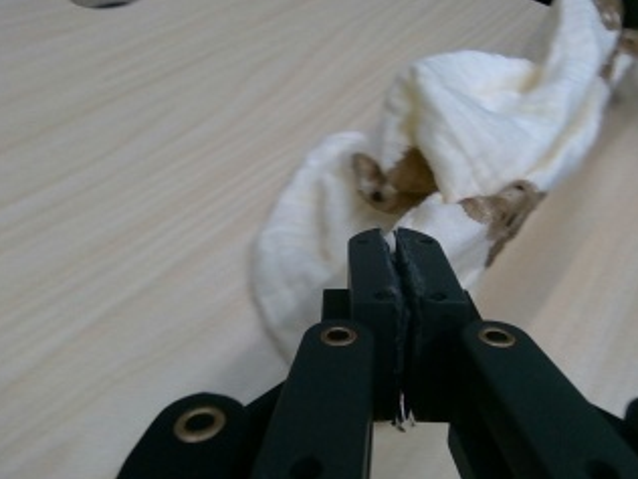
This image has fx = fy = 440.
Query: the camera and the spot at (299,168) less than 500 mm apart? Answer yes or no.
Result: yes
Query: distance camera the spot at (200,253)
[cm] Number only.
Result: 19.1
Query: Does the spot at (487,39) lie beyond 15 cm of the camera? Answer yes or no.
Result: yes
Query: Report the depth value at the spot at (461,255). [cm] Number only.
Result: 13.4
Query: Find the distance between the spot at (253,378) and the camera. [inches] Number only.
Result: 6.2
